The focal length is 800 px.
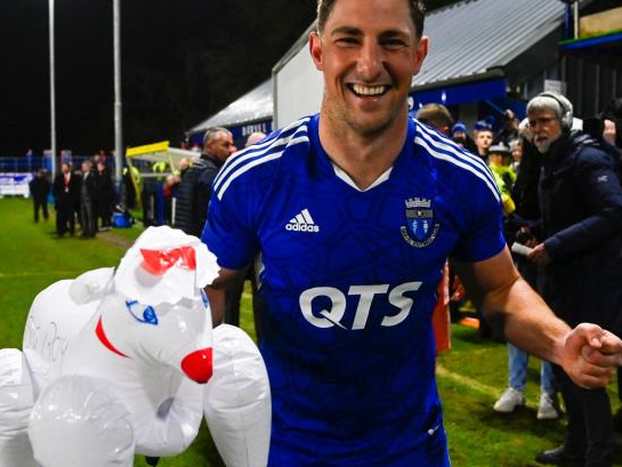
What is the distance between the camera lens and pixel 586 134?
442cm

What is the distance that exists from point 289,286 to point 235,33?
1759 inches

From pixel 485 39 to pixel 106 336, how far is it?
1435 cm

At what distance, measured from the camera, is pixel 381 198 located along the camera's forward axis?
6.34 ft

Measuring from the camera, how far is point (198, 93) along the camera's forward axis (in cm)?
5432

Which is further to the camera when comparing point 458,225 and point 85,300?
point 458,225

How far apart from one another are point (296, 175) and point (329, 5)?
41 centimetres

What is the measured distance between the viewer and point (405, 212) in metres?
1.93

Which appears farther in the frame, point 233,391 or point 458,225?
point 458,225

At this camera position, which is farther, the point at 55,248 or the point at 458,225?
the point at 55,248

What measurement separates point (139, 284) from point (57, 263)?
14.5 m

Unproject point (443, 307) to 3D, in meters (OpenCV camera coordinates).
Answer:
(0.72, 0.40, 4.26)

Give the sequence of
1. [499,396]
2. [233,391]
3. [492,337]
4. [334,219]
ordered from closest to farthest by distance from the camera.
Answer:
[233,391] < [334,219] < [499,396] < [492,337]

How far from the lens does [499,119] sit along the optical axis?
517 inches

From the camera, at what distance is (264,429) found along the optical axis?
1.41m

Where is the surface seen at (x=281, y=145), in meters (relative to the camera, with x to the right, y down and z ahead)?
(-0.07, -0.22, 2.01)

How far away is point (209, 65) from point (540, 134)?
150 ft

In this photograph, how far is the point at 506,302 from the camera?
2.13 metres

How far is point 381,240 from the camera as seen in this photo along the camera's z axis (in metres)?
1.90

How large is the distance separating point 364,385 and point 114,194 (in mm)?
20315

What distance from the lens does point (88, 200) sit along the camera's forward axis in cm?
2021

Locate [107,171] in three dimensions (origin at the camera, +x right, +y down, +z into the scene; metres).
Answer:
(-5.45, -1.64, 22.02)

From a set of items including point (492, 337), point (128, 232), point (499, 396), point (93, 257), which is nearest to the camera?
point (499, 396)
